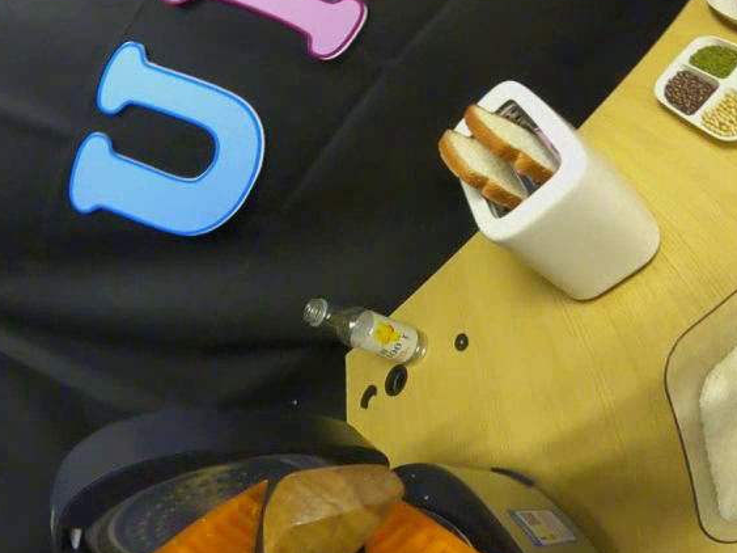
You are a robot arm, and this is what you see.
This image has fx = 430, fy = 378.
The depth at pixel (207,288) is 713 mm.
From where the picture was taken, the white toaster seen at (570,206) is about 314 mm away.
Between pixel (41,147) and pixel (318,514), the one lying at greater depth is pixel (41,147).
Of pixel (596,518) and pixel (427,353), the one with the larger depth is pixel (427,353).
